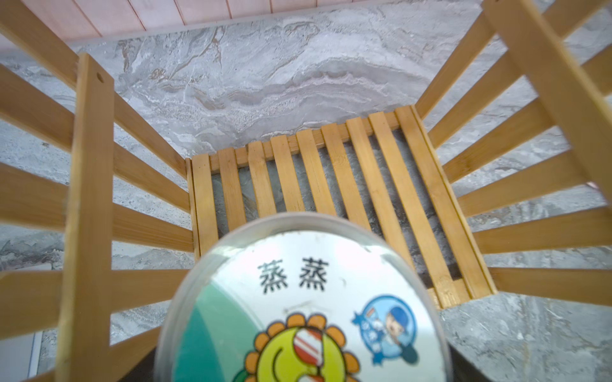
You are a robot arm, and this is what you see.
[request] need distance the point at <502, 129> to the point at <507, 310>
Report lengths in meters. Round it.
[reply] Close to 0.18 meters.
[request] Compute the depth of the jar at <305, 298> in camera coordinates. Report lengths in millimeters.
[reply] Close to 61 millimeters.
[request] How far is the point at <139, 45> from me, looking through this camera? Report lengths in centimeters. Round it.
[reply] The point at <139, 45> sits about 31 centimeters away.
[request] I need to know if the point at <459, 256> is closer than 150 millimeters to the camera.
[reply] no
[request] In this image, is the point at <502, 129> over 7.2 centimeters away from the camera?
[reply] yes
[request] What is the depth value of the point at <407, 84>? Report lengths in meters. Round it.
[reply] Close to 0.29 meters.
